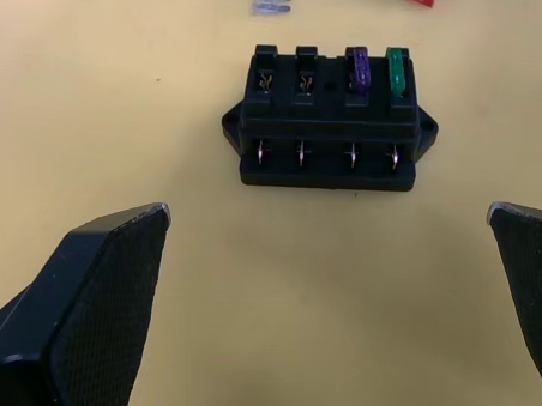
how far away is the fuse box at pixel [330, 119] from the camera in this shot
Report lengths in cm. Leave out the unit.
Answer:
15.9
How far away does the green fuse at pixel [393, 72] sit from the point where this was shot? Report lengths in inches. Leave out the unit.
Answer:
6.2
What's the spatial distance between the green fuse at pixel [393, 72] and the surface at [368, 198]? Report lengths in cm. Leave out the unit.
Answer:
4.6
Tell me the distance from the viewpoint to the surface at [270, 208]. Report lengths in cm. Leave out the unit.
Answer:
17.5
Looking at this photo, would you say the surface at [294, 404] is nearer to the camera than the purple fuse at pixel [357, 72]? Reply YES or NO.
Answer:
YES
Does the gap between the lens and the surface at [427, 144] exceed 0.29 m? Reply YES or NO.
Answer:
NO
